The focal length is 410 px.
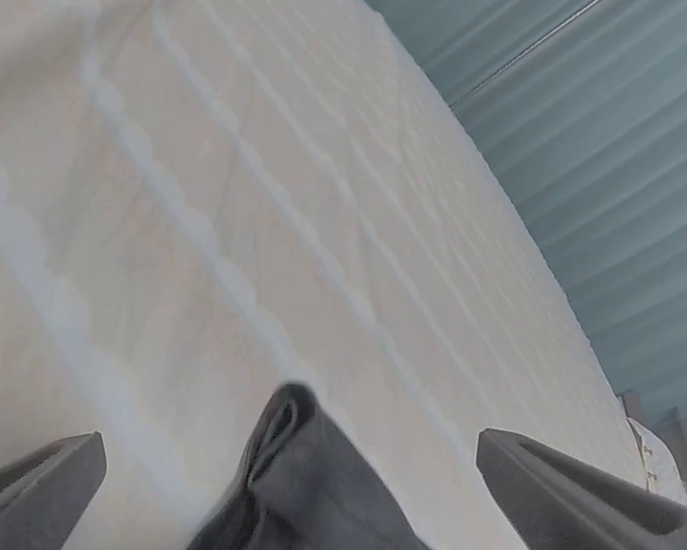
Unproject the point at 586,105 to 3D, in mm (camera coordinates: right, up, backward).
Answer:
(806, 530, -1172)

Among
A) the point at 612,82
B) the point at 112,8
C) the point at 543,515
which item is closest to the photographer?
the point at 543,515

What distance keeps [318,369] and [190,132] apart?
142 mm

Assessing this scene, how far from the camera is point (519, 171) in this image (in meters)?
1.337

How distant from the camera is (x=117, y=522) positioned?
102 millimetres

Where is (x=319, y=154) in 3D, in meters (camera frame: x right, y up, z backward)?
(-0.017, 0.091, -0.301)

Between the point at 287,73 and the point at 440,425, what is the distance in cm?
30.8

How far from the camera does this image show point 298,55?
1.225 ft

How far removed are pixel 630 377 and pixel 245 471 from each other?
1790 millimetres

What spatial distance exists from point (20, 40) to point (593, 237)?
1566 mm

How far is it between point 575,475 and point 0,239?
0.551 feet

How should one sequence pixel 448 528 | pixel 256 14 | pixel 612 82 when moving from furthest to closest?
pixel 612 82 → pixel 256 14 → pixel 448 528

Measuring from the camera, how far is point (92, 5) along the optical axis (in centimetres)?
16.3

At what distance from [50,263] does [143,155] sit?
0.244ft

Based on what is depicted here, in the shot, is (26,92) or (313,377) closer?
(26,92)

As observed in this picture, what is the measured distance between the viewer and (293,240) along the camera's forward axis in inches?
9.02

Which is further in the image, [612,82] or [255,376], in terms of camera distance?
[612,82]

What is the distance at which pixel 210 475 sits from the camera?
0.133 metres

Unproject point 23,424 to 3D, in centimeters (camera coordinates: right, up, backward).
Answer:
(-9.0, -4.5, -9.2)

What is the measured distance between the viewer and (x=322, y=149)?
30.9 cm

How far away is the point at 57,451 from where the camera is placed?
75mm

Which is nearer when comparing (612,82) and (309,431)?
(309,431)

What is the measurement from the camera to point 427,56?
4.252ft
